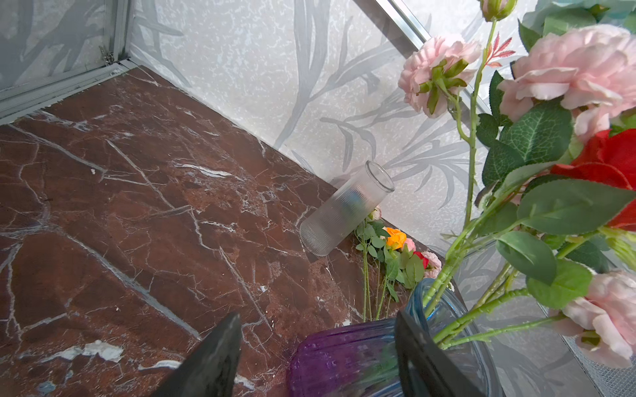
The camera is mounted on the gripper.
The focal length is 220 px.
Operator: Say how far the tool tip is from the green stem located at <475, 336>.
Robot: 219 mm
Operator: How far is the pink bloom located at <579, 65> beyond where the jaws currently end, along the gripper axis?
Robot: 106 mm
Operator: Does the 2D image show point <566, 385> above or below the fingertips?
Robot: Below
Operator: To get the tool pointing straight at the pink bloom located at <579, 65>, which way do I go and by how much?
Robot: Right: 177 mm, up: 95 mm
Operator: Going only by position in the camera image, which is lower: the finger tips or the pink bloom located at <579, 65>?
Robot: The finger tips
